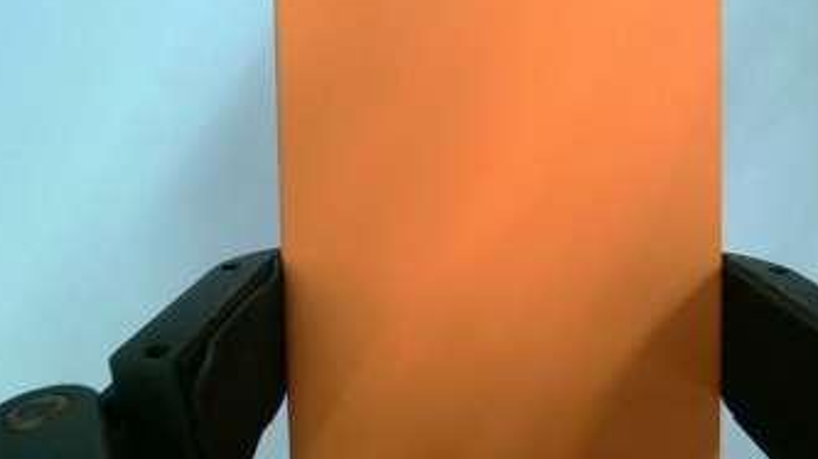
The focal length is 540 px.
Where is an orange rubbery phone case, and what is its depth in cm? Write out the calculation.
Pixel: (502, 111)
Edge pixels: (288, 282), (718, 282)
Apparent size = 718 − 288 = 430 px
Actual size ≈ 6.9 cm
Depth = focal length × actual size / apparent size = 540 × 6.9 / 430 = 8.7 cm
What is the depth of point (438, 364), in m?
0.085
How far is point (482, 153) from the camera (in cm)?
8.3
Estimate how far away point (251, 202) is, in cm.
18.1
